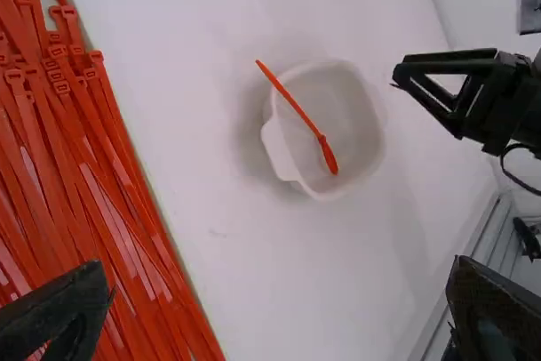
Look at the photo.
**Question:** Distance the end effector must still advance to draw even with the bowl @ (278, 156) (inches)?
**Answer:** 8.5 inches

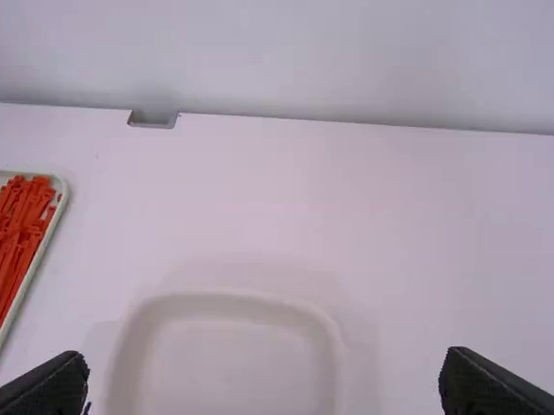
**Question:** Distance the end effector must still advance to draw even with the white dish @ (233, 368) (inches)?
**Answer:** 6.9 inches

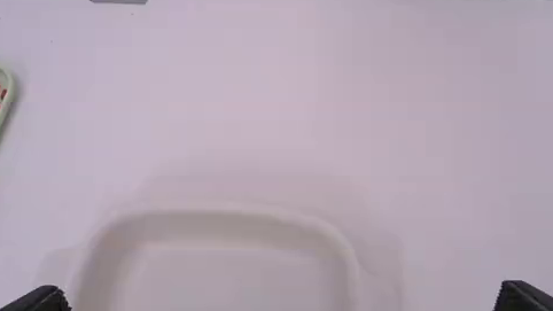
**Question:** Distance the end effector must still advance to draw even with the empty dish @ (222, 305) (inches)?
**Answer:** 6.6 inches

